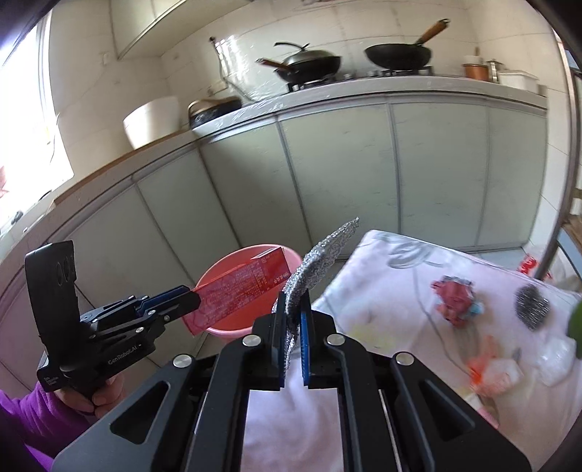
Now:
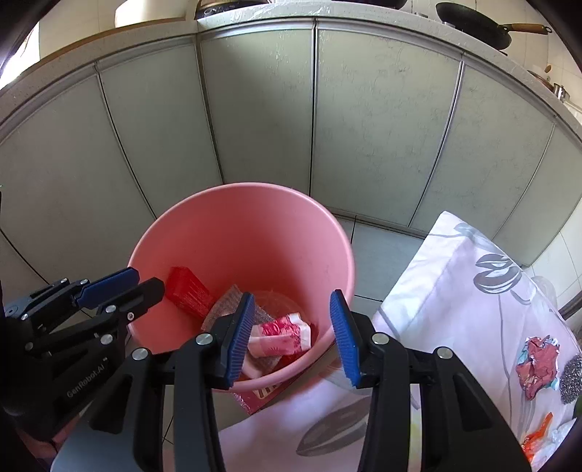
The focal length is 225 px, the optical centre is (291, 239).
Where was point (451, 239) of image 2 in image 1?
[370, 245]
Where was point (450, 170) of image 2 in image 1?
[413, 193]
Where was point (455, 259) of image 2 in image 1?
[370, 254]
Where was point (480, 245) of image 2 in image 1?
[393, 241]
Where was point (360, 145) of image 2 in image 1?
[336, 200]
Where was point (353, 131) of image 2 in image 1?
[328, 191]
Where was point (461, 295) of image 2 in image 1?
[374, 273]
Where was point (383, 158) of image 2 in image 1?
[357, 204]
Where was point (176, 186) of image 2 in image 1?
[208, 261]
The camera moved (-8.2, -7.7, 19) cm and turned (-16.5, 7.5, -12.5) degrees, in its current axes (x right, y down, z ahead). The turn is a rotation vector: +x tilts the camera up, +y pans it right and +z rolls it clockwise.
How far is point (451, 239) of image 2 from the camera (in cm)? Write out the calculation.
Same point in image 1: (370, 245)
Lens distortion: too large to triangulate
Depth by eye ≈ 20.3 cm
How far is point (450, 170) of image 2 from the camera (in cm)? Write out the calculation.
Same point in image 1: (413, 193)
Lens distortion: too large to triangulate
Depth by eye ≈ 55.0 cm
